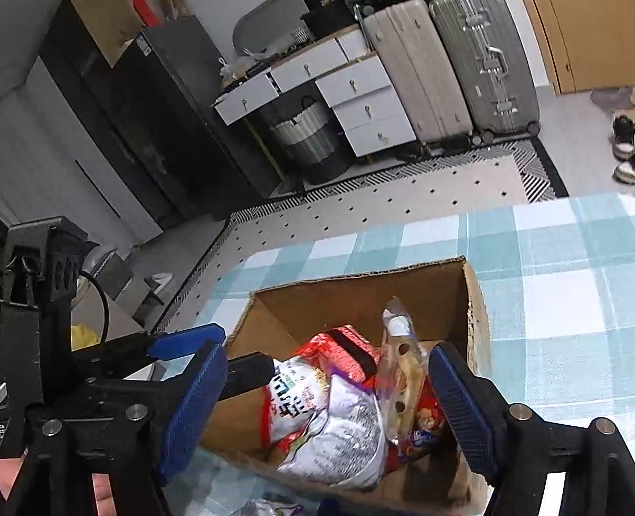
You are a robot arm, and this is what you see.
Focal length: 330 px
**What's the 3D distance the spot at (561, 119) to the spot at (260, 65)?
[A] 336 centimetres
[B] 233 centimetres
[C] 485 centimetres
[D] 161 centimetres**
D

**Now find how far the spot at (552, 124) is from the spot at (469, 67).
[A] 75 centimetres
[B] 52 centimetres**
B

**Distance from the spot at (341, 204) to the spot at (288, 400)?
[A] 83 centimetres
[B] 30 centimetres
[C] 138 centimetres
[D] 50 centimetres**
C

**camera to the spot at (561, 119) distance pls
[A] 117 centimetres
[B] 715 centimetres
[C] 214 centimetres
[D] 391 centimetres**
A

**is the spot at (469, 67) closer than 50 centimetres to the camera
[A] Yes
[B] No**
B

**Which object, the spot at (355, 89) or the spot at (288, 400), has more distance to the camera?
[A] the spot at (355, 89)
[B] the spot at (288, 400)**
A

